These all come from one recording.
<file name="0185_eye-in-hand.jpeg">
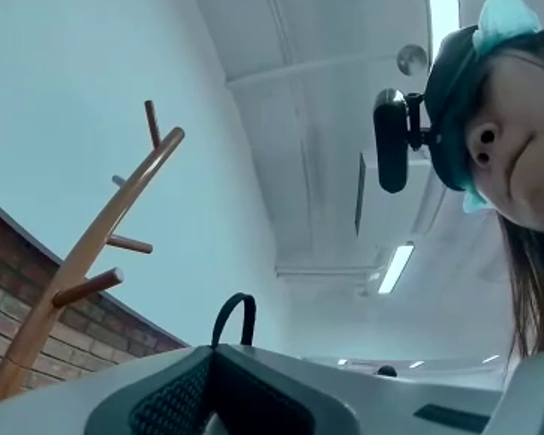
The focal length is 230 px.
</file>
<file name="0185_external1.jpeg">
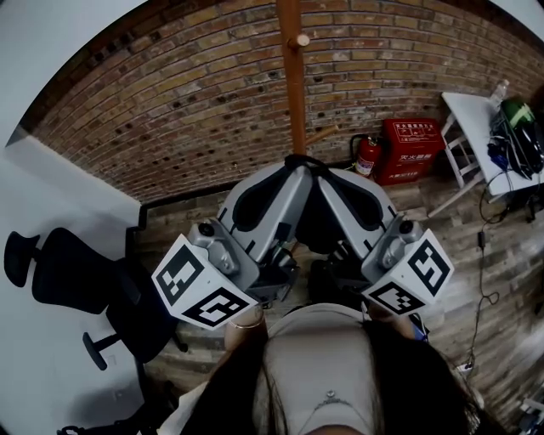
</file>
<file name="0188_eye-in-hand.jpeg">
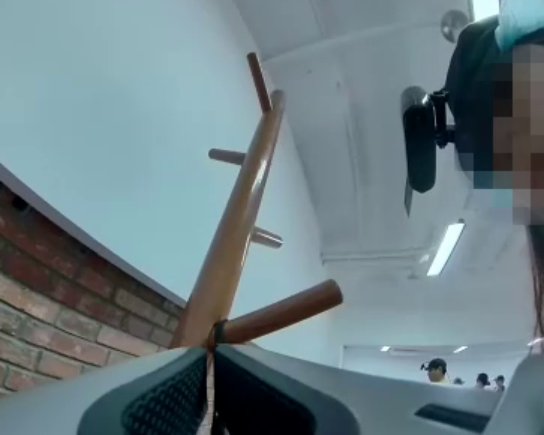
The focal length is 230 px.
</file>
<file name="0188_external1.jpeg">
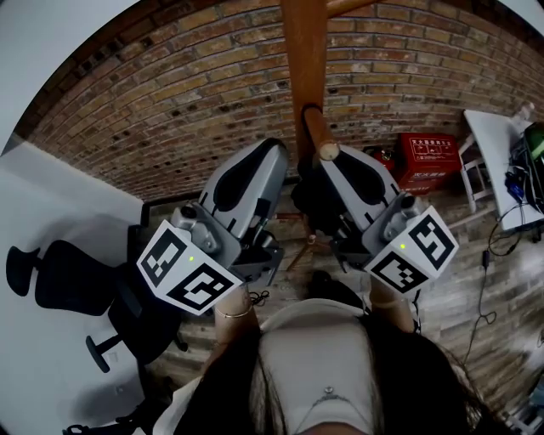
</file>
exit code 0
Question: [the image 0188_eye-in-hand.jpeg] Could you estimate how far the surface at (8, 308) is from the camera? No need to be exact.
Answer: approximately 24 cm

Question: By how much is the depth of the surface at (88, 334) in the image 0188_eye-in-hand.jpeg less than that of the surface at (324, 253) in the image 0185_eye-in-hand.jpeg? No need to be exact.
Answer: 257 cm

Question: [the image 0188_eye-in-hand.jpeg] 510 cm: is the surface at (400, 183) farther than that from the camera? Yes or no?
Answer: no

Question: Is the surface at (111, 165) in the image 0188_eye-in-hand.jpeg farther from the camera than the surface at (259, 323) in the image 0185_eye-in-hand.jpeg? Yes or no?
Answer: no

